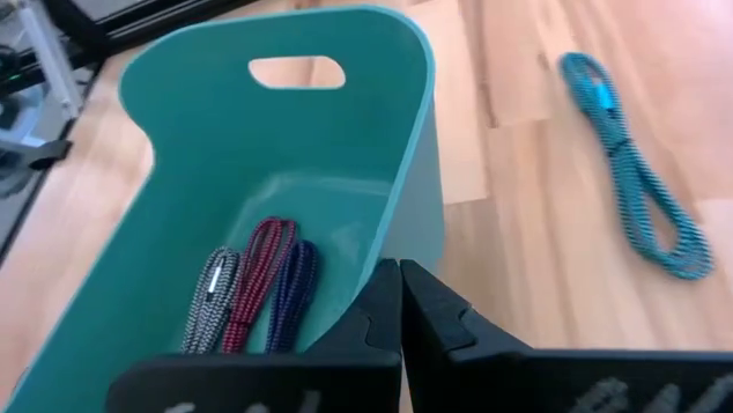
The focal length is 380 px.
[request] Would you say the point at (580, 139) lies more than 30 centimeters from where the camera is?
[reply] no
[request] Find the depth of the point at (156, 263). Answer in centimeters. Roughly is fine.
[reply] 22 centimeters
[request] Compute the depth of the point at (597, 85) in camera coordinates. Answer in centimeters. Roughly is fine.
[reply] 23 centimeters
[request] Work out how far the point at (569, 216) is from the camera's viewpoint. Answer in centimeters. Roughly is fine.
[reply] 20 centimeters
